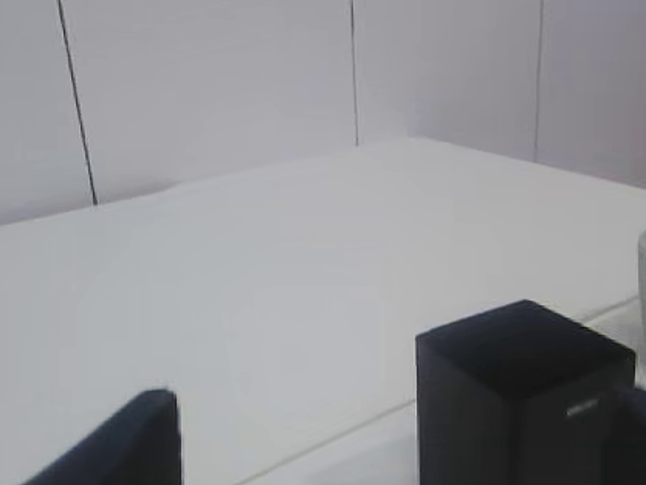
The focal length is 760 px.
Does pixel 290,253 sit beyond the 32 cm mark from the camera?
yep

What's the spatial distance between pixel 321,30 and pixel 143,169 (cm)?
30.1 cm

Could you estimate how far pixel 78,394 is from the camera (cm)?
53.5 cm

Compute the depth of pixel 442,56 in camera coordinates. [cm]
114.3 cm

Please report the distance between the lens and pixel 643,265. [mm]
477 mm

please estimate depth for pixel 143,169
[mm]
959 mm

